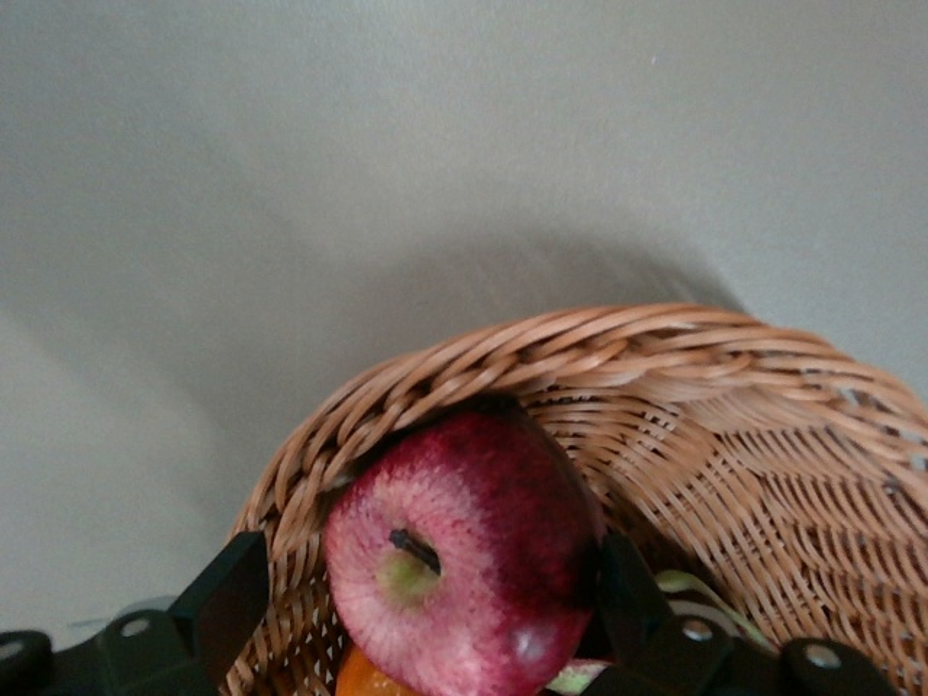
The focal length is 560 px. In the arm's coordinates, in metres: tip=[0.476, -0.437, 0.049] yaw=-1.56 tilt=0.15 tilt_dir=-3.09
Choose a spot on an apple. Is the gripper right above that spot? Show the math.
Apple: pixel (461, 540)
Spot straight below the gripper: (433, 566)
Gap right in the picture ≈ 0.009 m
Gap up in the picture ≈ 0.027 m
Picture right, in the arm's axes = (cos(yaw), sin(yaw)) = (cos(-1.56), sin(-1.56)) = (0.011, -1.000)
Picture up, in the arm's axes = (-sin(yaw), cos(yaw)) = (1.000, 0.011)
Move = gap right * picture right + gap up * picture up = 0.009 * (0.011, -1.000) + 0.027 * (1.000, 0.011) = (0.027, -0.009) m
Goal = tip + move = (0.476, -0.437) + (0.027, -0.009) = (0.503, -0.446) m
Length of the move = sqrt(0.027^2 + (-0.009)^2) = 0.028 m
Lined up (within 0.02 m)? 0.028 >= 0.02, so no
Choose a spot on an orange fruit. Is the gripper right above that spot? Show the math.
Orange fruit: pixel (358, 670)
Spot straight below the gripper: (433, 566)
Gap right in the picture ≈ -0.024 m
Gap up in the picture ≈ -0.037 m
Picture right, in the arm's axes = (cos(yaw), sin(yaw)) = (cos(-1.56), sin(-1.56)) = (0.011, -1.000)
Picture up, in the arm's axes = (-sin(yaw), cos(yaw)) = (1.000, 0.011)
Move = gap right * picture right + gap up * picture up = -0.024 * (0.011, -1.000) + (-0.037) * (1.000, 0.011) = (-0.037, 0.024) m
Goal = tip + move = (0.476, -0.437) + (-0.037, 0.024) = (0.439, -0.413) m
Length of the move = sqrt((-0.037)^2 + 0.024^2) = 0.044 m
Lined up (within 0.02 m)? 0.044 >= 0.02, so no
